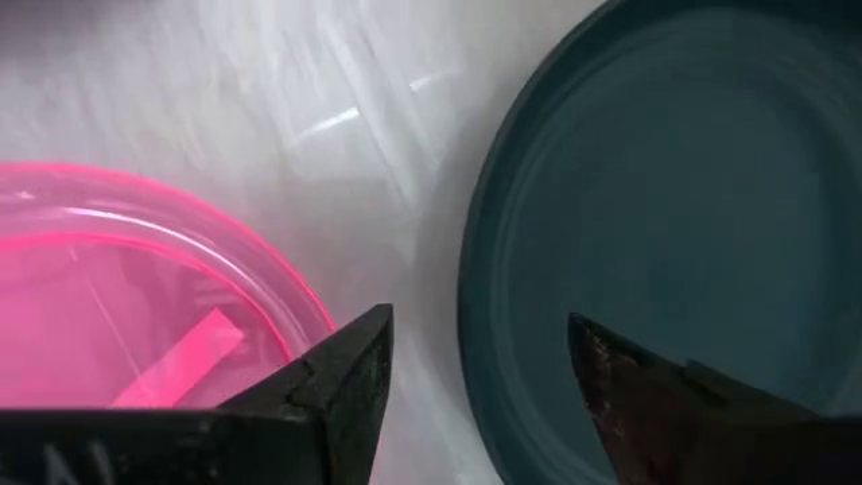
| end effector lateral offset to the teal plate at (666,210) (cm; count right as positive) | 6.9 |
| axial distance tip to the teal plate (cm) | 5.0 |
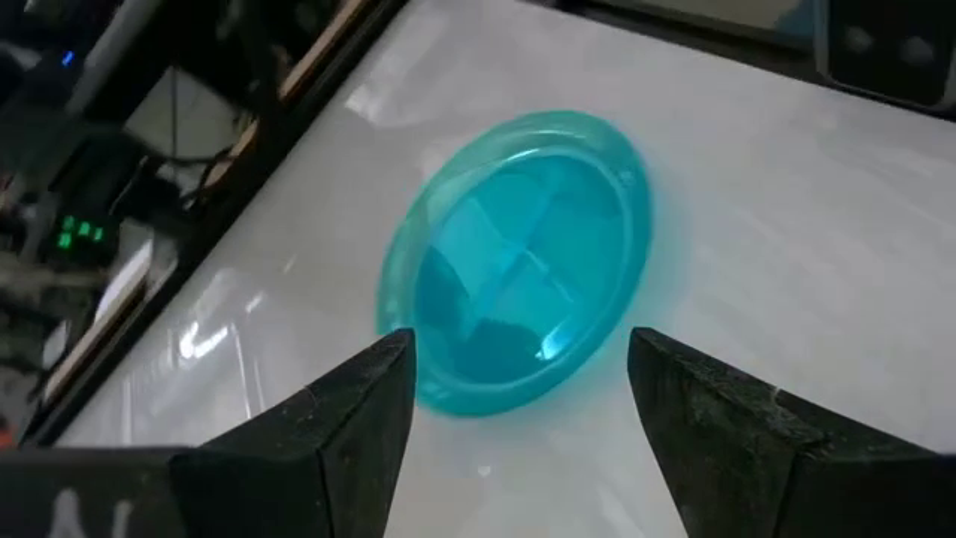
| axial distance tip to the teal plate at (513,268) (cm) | 12.9 |
